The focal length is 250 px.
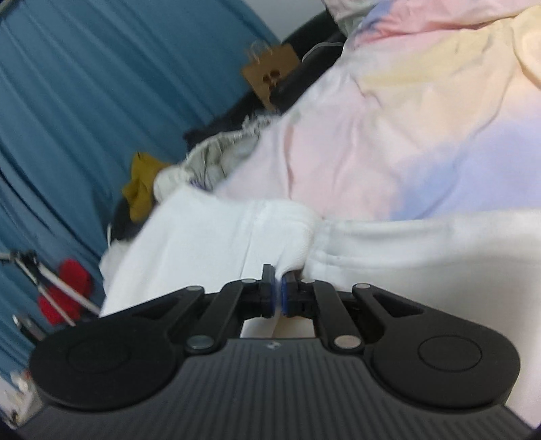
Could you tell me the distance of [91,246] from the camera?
1106 mm

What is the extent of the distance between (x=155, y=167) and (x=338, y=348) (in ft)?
3.814

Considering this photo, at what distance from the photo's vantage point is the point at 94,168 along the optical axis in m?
1.094

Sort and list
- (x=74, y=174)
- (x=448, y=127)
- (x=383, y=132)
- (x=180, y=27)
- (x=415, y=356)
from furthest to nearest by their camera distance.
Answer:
1. (x=180, y=27)
2. (x=74, y=174)
3. (x=383, y=132)
4. (x=448, y=127)
5. (x=415, y=356)

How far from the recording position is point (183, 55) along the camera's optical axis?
1271 millimetres

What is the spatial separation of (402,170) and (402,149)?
2.5cm

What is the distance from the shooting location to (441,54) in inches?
10.33

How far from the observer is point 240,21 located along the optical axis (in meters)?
1.415

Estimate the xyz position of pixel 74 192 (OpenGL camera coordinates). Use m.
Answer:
(-1.090, 0.113, -1.042)

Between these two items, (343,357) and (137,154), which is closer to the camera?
(343,357)

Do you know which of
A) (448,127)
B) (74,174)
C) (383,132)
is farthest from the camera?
(74,174)

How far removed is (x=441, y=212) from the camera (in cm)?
15.9

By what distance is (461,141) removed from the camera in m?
0.167

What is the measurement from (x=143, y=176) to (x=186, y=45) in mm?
934

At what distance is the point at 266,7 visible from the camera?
4.062ft

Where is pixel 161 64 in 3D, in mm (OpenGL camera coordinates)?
(-686, 894, -1212)

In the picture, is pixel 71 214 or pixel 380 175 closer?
pixel 380 175

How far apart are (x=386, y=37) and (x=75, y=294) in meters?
1.505

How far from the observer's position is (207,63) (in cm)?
135.3

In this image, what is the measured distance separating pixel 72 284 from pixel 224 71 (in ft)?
5.113

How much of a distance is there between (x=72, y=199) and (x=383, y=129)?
145.4 centimetres

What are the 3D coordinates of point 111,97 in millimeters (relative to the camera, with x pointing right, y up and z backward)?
(-932, 655, -1096)

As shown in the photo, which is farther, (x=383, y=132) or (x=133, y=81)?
(x=133, y=81)
